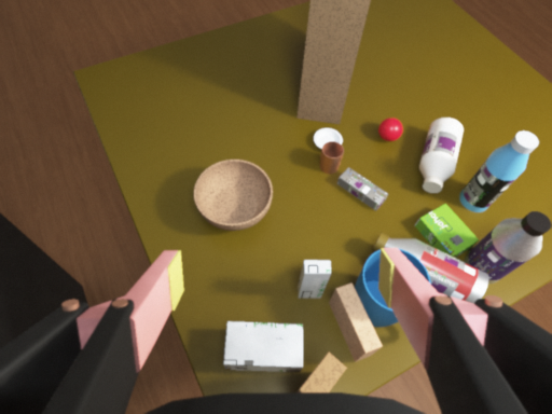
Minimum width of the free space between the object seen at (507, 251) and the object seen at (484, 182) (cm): 7
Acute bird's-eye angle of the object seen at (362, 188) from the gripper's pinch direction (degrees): 41
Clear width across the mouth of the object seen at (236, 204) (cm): 12
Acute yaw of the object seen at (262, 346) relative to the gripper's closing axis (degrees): 2
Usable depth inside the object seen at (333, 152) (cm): 5
